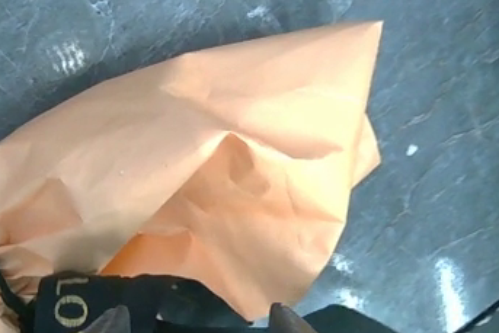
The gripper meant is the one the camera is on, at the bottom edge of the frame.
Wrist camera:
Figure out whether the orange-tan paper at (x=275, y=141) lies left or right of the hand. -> right
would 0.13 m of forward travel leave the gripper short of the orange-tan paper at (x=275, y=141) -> No.
